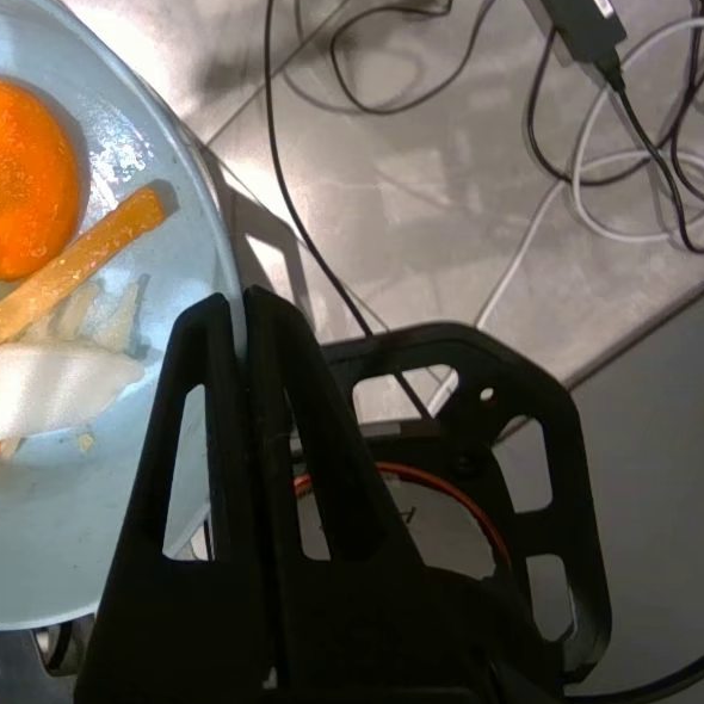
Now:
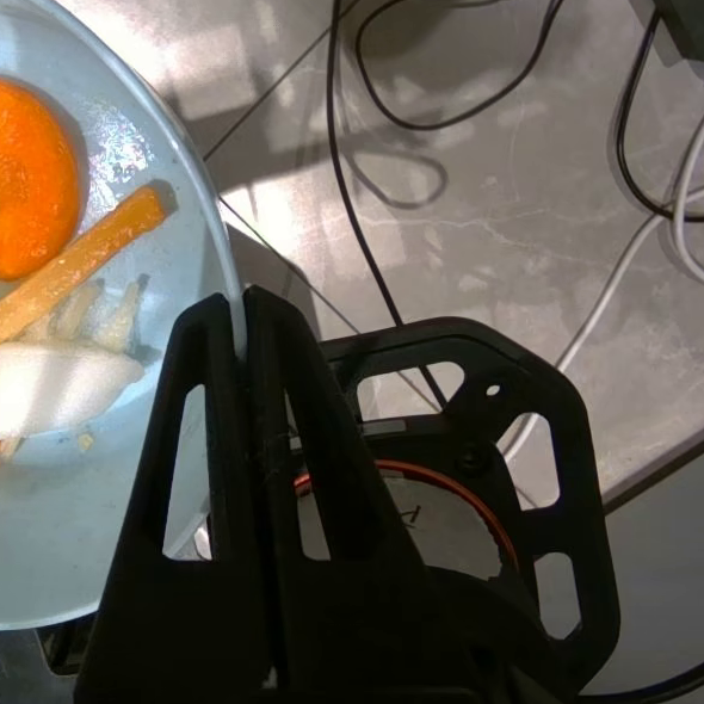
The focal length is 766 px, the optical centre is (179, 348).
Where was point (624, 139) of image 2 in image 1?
[533, 122]
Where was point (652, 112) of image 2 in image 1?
[553, 102]
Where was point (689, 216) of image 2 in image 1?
[584, 182]
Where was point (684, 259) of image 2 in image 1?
[582, 215]
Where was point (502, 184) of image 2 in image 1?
[442, 156]
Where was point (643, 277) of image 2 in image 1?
[552, 230]
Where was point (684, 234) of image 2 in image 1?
[580, 195]
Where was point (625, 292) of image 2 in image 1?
[539, 242]
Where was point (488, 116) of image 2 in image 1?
[431, 104]
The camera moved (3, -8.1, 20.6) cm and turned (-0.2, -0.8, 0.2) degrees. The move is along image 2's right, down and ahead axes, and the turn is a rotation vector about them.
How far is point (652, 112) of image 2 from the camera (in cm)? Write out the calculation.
Match in image 1: (553, 102)
Lens distortion: small
Corrected for the turn = (553, 102) rotated by (0.2, 0.8, -0.2) degrees = (566, 96)
Shift in x = 566 - 652 = -86 px
Pixels from centre = 566 - 179 = 387 px
Depth = (focal length · move right - pixels from centre · move ahead) / shift = (766 · 3 - 387 · 20.6) / (-86) = (2298 - 7972.2) / (-86) = -5674.2 / (-86) = 66.0 cm
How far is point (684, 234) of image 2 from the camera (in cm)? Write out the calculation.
Match in image 1: (580, 195)
Lens distortion: small
Corrected for the turn = (580, 195) rotated by (0.2, 0.8, -0.2) degrees = (593, 190)
Shift in x = 593 - 684 = -91 px
Pixels from centre = 593 - 179 = 414 px
Depth = (focal length · move right - pixels from centre · move ahead) / shift = (766 · 3 - 414 · 20.6) / (-91) = (2298 - 8528.4) / (-91) = -6230.4 / (-91) = 68.5 cm
